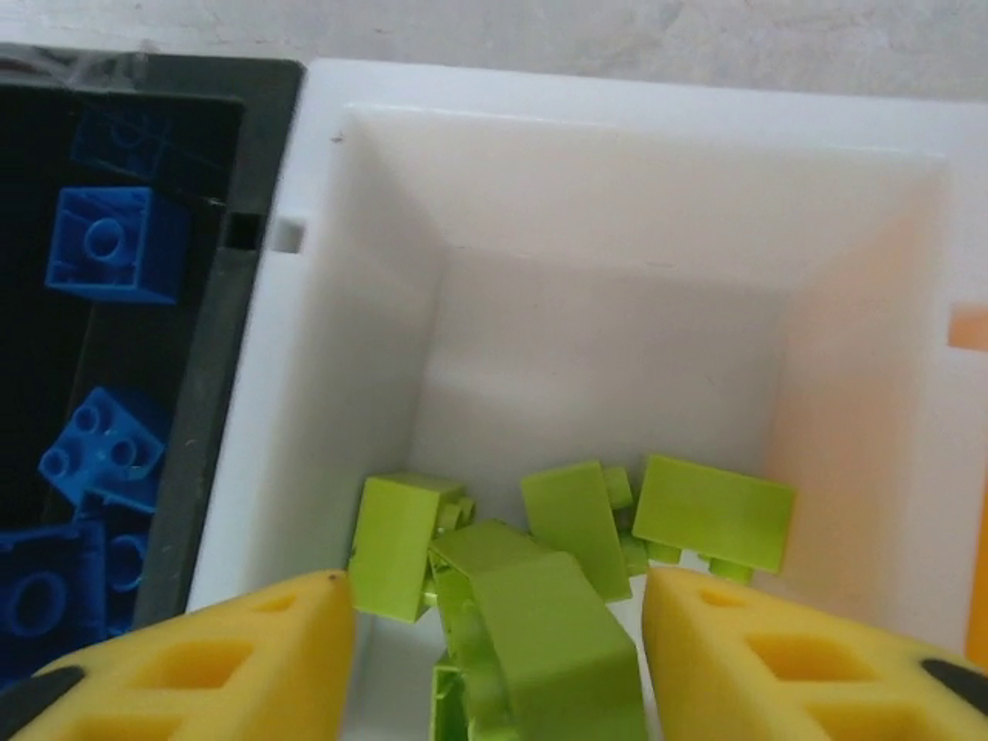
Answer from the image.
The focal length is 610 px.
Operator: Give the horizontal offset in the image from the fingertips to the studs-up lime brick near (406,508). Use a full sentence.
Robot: The left/right gap between the gripper fingers and the studs-up lime brick near (406,508) measures 0.8 inches left.
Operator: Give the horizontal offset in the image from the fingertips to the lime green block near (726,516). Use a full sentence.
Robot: The left/right gap between the gripper fingers and the lime green block near (726,516) measures 2.0 inches right.
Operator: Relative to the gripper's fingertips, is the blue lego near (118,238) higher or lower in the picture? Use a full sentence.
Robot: The blue lego near (118,238) is higher in the picture.
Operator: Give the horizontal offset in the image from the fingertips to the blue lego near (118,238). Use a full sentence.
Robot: The left/right gap between the gripper fingers and the blue lego near (118,238) measures 4.5 inches left.
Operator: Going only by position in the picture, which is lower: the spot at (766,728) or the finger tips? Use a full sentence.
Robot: The spot at (766,728) is lower in the picture.
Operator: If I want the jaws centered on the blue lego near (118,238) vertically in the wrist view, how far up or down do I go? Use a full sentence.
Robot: Measured in the wrist cam image, the blue lego near (118,238)'s vertical distance from the end effector's aim line is 1.1 inches up.
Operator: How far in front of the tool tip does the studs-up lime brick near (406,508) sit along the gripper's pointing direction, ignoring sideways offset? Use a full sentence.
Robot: Only counting the approach direction, the studs-up lime brick near (406,508) is forward of the fingertip plane by 1.9 inches.
